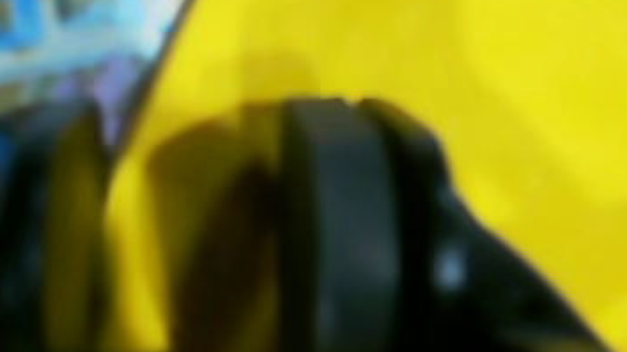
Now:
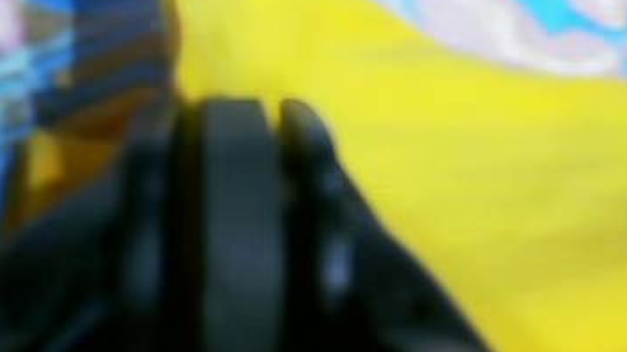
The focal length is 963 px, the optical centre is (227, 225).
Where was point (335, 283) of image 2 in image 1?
on the gripper
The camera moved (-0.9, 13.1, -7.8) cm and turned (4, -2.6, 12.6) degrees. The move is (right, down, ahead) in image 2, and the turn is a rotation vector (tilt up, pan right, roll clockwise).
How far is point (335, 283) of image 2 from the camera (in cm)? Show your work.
In image 1: it moves with the camera, so can't triangulate
Depth ≈ 9.1 cm
